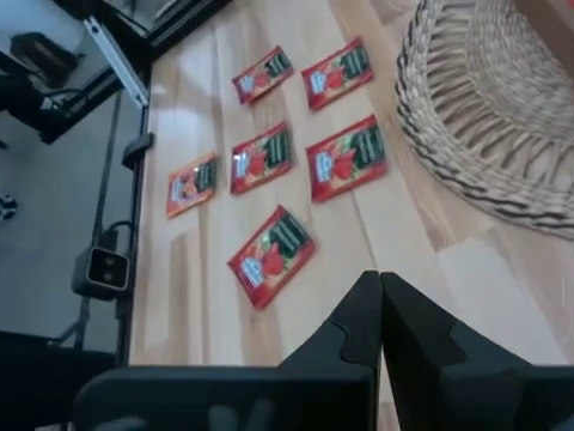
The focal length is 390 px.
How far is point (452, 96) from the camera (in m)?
0.319
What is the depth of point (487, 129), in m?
0.291
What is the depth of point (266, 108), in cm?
45.0
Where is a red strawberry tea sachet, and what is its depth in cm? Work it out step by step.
Location: (273, 256)
Edges: (244, 287), (300, 225)
Size in the image = sqrt((300 - 244)^2 + (287 - 225)^2) = 84 px
Physical size: about 7.4 cm
Depth = focal length * physical size / size in the image = 390 * 7.4 / 84 = 34.4 cm
